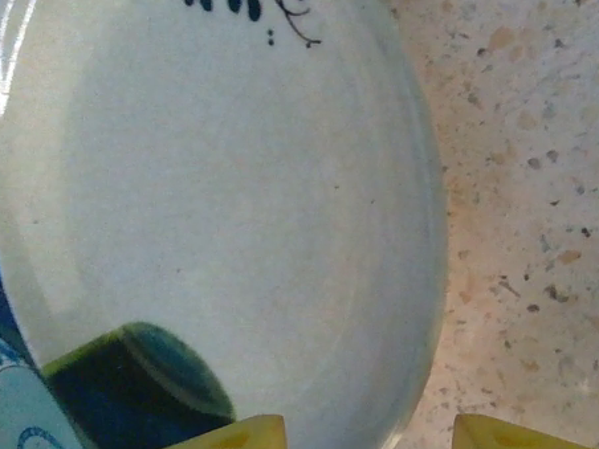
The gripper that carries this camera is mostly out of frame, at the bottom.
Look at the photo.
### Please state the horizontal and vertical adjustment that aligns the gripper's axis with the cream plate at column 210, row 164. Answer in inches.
left 1.6, up 1.3

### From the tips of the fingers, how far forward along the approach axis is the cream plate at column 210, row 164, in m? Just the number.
0.059

